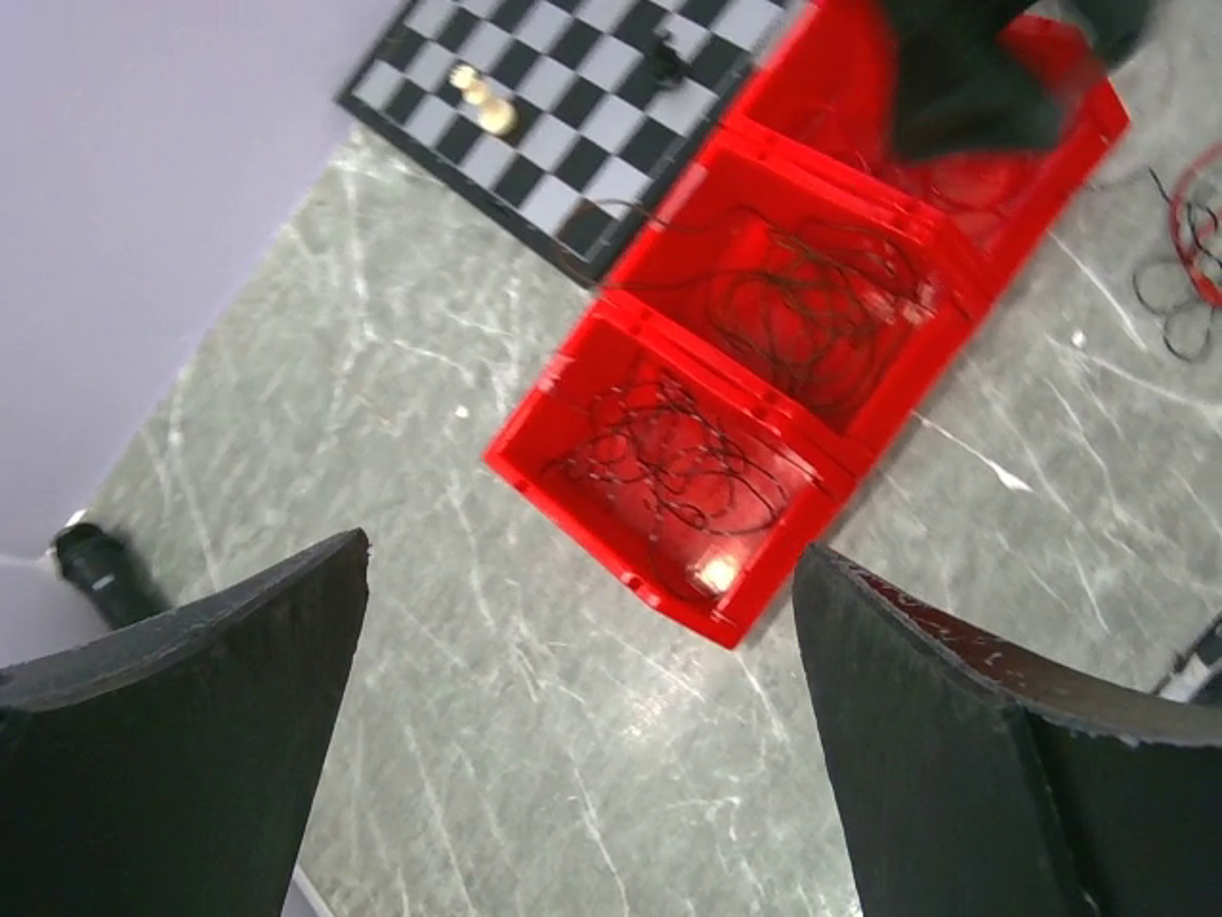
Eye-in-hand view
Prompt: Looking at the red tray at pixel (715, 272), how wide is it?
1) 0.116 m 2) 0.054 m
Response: 1) 0.116 m

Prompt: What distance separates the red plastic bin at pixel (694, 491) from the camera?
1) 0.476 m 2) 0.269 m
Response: 1) 0.476 m

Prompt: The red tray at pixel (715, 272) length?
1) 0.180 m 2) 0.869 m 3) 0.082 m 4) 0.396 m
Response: 1) 0.180 m

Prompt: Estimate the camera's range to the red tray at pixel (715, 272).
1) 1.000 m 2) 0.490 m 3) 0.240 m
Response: 2) 0.490 m

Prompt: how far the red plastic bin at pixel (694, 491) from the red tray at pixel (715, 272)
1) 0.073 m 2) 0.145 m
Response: 2) 0.145 m

